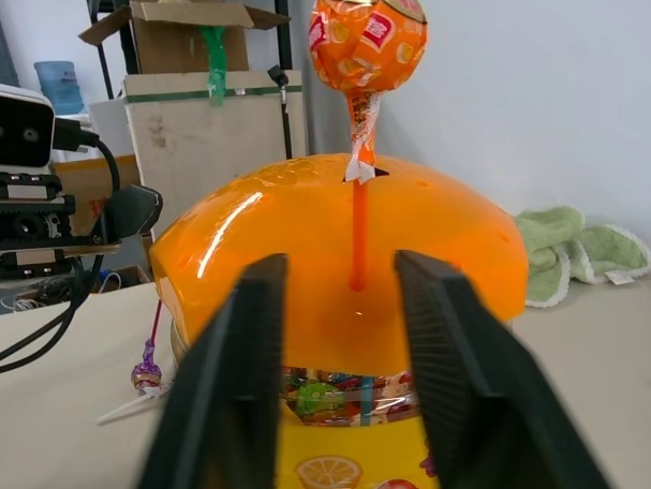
### Check: the stick at [358, 235] nearer than 24 cm to camera? Reply YES or NO.
YES

### 40 cm: is the point at [30, 219] farther than that from the camera? Reply YES or NO.
NO

### What is the direct line distance between the stick at [358, 235] and the point at [402, 80]? Reply in plain English.
The stick at [358, 235] and the point at [402, 80] are 4.2 cm apart.

### Which one is more distant from the lens: the point at [243, 142] or the point at [341, 269]? Reply in plain English.
In this photo, of the point at [243, 142] and the point at [341, 269], the more distant one is the point at [243, 142].

### Identify the one closer to the camera: the point at [402, 80] or the point at [222, 48]. Reply in plain English.
Of the two, the point at [402, 80] and the point at [222, 48], the one nearest the camera is the point at [402, 80].

